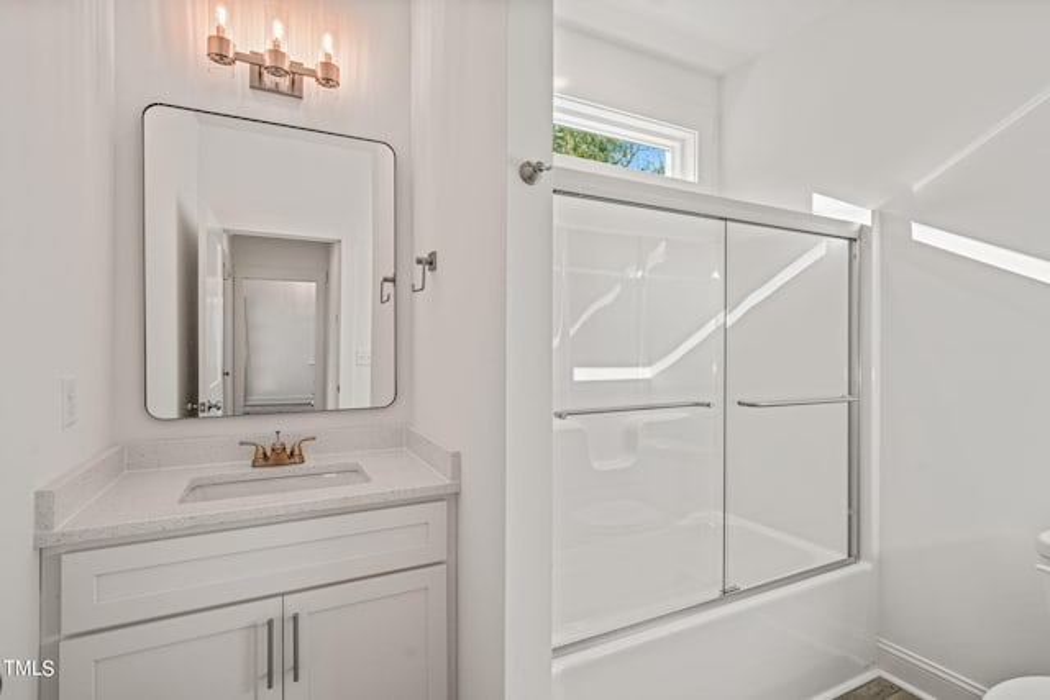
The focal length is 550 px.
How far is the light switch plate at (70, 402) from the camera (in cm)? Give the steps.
Endpoints: (69, 376), (69, 427)
Real size: about 12.7 cm
Apparent size = 427 - 376 = 51 px
Distance = focal length * real size / apparent size = 550 * 12.7 / 51 = 137.0 cm
